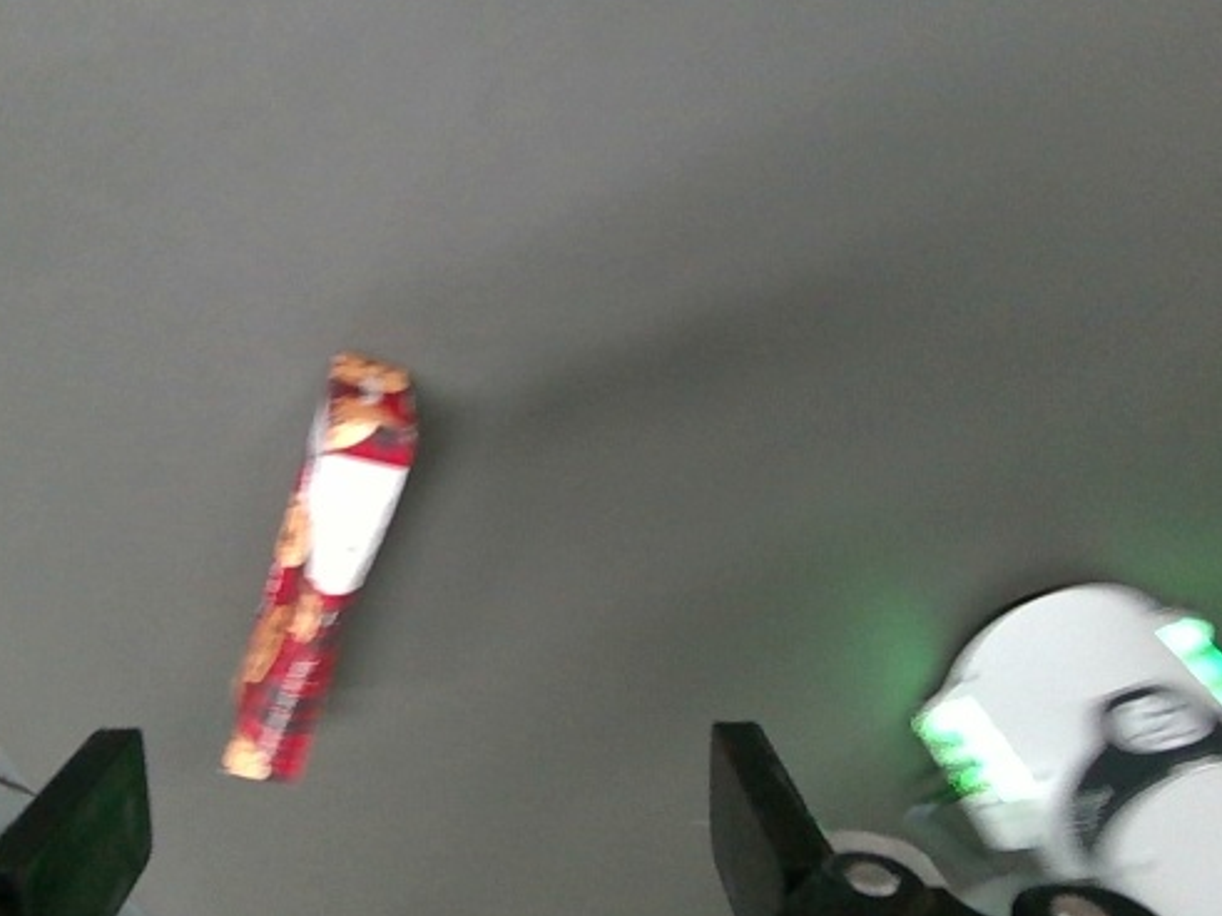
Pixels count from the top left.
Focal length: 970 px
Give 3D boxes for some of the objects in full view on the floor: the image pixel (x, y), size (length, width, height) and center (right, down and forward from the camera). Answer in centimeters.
1. red snack box: [364, 434], [23.6, 5.2, 9.4], [-16.6, 6.2, 53.3] cm

